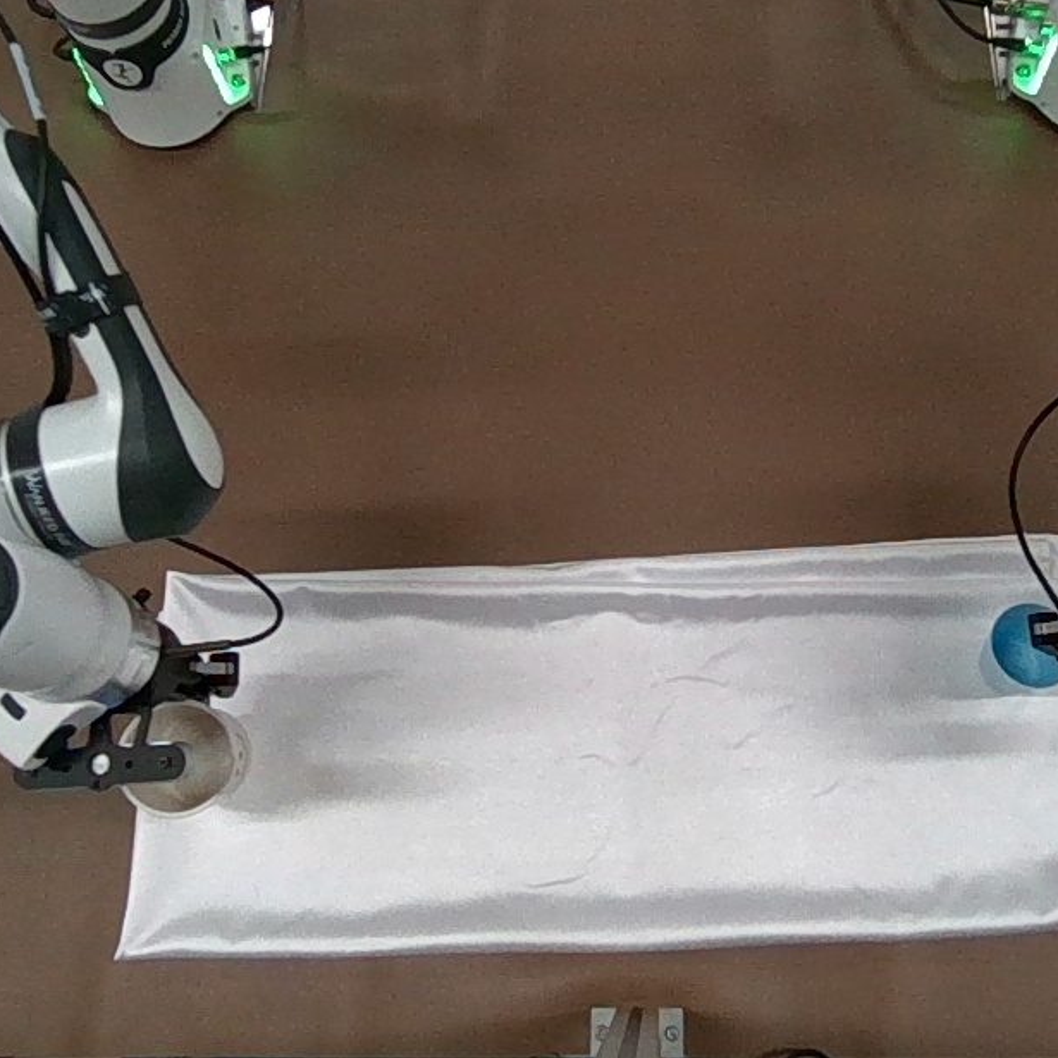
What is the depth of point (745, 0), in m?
1.322
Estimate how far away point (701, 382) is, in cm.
116.8
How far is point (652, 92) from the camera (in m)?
1.281
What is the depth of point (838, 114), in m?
1.280
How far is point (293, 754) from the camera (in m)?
1.047
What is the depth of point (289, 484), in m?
1.145
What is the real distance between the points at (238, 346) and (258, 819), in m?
0.488
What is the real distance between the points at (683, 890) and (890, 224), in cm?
72.0
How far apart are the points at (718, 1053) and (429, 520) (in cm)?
55.0
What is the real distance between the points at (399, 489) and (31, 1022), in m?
0.563
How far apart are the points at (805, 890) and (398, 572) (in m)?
0.478
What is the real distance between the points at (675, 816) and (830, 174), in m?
0.710
